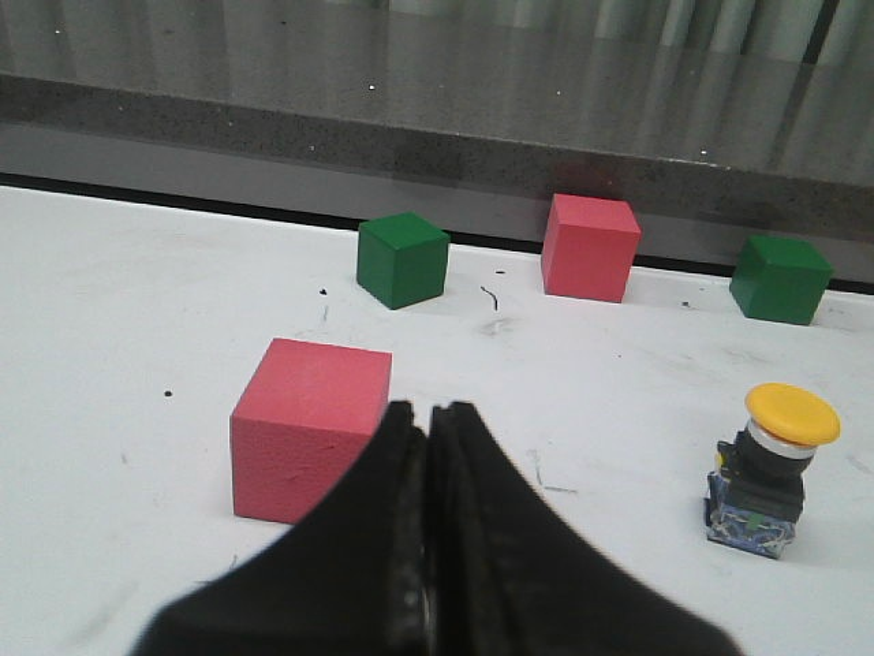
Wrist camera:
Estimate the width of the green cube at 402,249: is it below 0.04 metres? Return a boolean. false
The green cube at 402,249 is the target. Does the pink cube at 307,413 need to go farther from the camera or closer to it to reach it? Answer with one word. farther
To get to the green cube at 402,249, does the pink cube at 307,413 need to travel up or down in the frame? up
